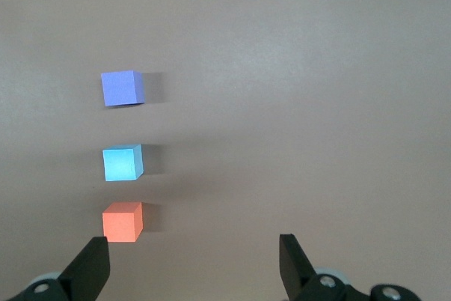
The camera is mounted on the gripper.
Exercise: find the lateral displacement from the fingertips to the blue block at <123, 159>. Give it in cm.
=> 15.2 centimetres left
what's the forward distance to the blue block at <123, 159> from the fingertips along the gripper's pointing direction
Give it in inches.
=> 14.5 inches
